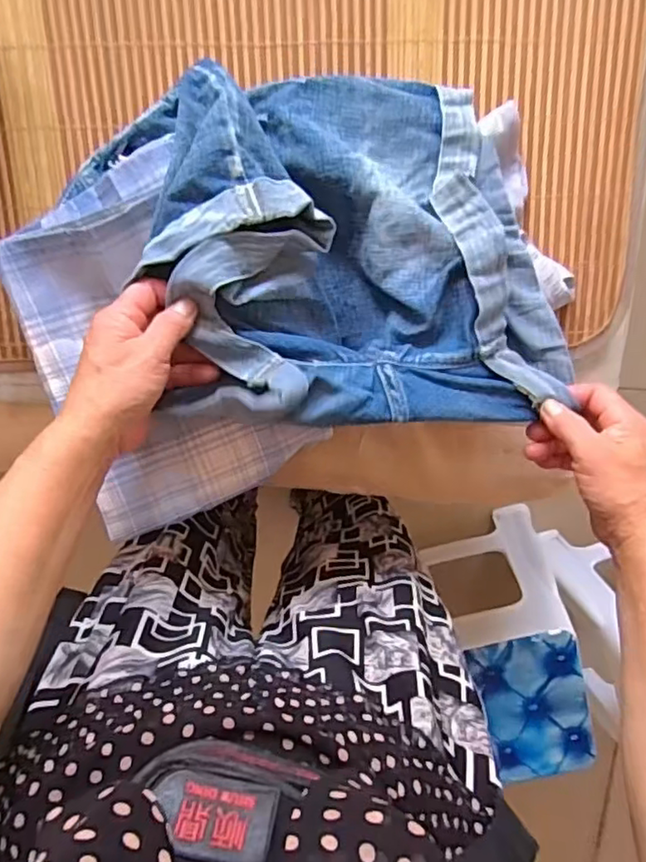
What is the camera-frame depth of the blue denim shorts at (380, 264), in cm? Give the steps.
Edge pixels: (134, 273), (536, 270)
Physical size parallel to the image plane ≈ 28.0 cm
Size in the image = √((536 - 134)² + (273 - 270)²) = 402 px
Focal length ≈ 610 px
Distance = focal length · physical size / size in the image = 610 · 28.0 / 402 = 42.5 cm
